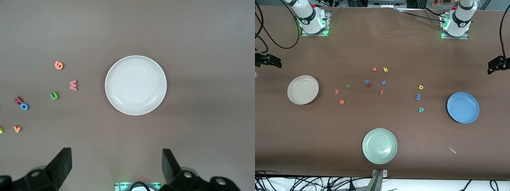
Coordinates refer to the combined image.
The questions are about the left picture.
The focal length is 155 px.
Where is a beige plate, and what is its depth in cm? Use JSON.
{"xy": [136, 85], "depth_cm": 51.5}
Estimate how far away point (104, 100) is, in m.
0.539
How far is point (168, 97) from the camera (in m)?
0.529
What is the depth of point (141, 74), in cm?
50.4
